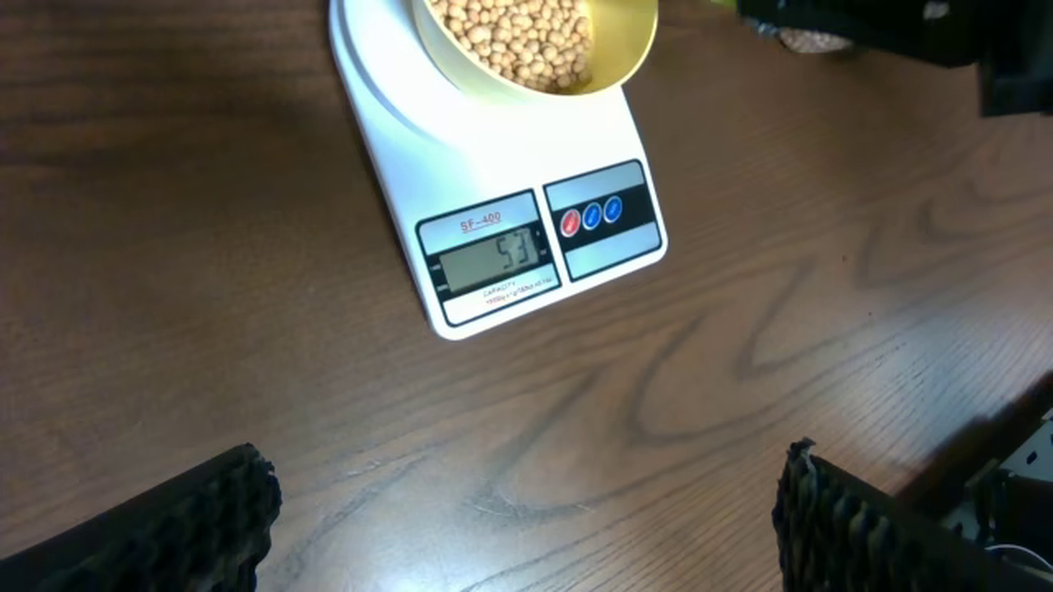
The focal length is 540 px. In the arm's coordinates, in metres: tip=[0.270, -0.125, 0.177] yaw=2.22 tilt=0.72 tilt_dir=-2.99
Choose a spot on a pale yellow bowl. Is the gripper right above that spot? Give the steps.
Pale yellow bowl: pixel (622, 33)
Going straight down, the gripper lands at: (384, 418)
Offset right in the image: about 0.096 m
Offset up in the image: about 0.192 m
Image right, in the arm's axes = (cos(yaw), sin(yaw)) = (cos(2.22), sin(2.22)) = (-0.605, 0.797)
Image up, in the arm's axes = (-sin(yaw), cos(yaw)) = (-0.797, -0.605)
Move = offset right * image right + offset up * image up = 0.096 * (-0.605, 0.797) + 0.192 * (-0.797, -0.605) = (-0.211, -0.040) m
Goal = tip + move = (0.270, -0.125) + (-0.211, -0.040) = (0.059, -0.165) m
Distance to move = sqrt((-0.211)^2 + (-0.040)^2) = 0.215 m
Lined up (within 0.02 m)? 0.215 >= 0.02, so no
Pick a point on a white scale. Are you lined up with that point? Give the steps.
White scale: pixel (395, 134)
Going straight down, the gripper lands at: (384, 418)
Offset right in the image: about -0.006 m, after correcting for the viewing angle (in raw pixels, the point is right of the landing spot)
Offset up in the image: about 0.138 m
Image right, in the arm's axes = (cos(yaw), sin(yaw)) = (cos(2.22), sin(2.22)) = (-0.605, 0.797)
Image up, in the arm's axes = (-sin(yaw), cos(yaw)) = (-0.797, -0.605)
Move = offset right * image right + offset up * image up = -0.006 * (-0.605, 0.797) + 0.138 * (-0.797, -0.605) = (-0.106, -0.088) m
Goal = tip + move = (0.270, -0.125) + (-0.106, -0.088) = (0.164, -0.213) m
Distance to move = sqrt((-0.106)^2 + (-0.088)^2) = 0.138 m
Lined up (within 0.02 m)? 0.138 >= 0.02, so no
